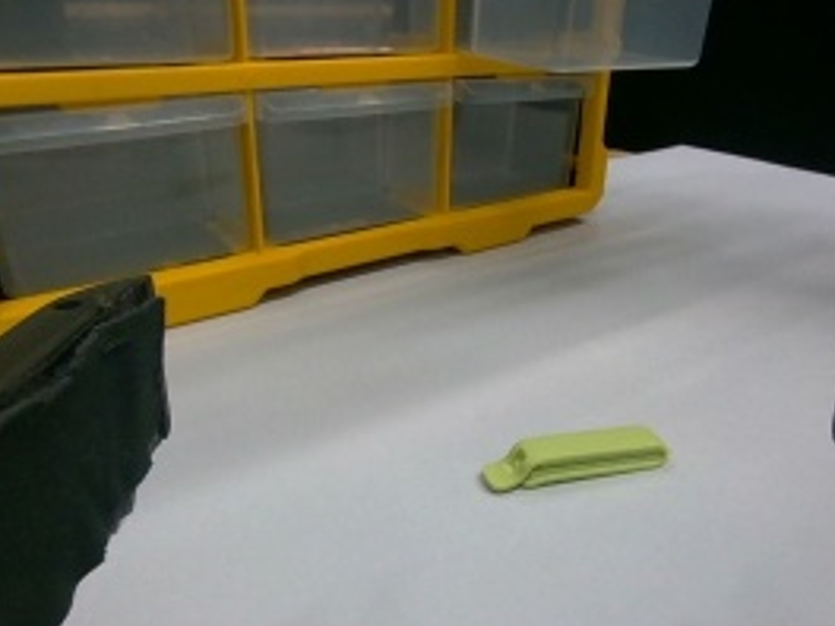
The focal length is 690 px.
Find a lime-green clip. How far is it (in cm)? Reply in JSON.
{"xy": [555, 460], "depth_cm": 22.5}
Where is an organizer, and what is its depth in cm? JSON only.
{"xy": [232, 99], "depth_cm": 31.8}
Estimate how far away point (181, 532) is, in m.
0.204
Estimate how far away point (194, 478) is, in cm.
22.8
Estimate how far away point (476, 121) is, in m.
0.413
